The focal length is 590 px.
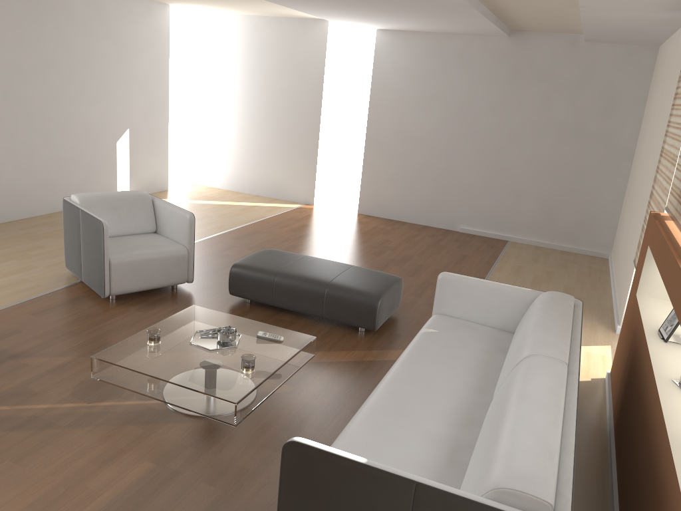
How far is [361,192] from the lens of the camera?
845cm

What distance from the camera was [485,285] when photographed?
380cm

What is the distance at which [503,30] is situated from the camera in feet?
22.0

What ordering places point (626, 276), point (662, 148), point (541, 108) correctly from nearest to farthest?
1. point (662, 148)
2. point (626, 276)
3. point (541, 108)

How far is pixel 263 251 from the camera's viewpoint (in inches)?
200

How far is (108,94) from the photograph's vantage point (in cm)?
742

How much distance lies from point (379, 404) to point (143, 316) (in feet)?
7.65

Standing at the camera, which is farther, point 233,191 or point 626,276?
point 233,191

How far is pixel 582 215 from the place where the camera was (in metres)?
7.37

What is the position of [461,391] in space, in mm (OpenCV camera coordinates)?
(610, 683, 2962)

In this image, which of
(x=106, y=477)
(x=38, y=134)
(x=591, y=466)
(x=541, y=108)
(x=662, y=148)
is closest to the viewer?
(x=106, y=477)

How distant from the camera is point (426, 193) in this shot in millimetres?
8082

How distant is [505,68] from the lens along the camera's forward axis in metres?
7.33

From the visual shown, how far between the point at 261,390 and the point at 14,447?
1.19m

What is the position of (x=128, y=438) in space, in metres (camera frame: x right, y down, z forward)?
(-1.06, 0.91, 2.95)

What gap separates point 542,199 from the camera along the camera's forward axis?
7517 millimetres

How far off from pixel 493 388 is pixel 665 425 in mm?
986

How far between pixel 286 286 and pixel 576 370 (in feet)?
7.91

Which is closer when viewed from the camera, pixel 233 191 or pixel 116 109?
pixel 116 109

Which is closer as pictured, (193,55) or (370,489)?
(370,489)

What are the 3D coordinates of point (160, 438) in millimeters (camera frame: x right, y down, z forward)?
(-909, 922, 2979)

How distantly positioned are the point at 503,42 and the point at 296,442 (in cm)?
660

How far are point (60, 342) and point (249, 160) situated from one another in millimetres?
5566
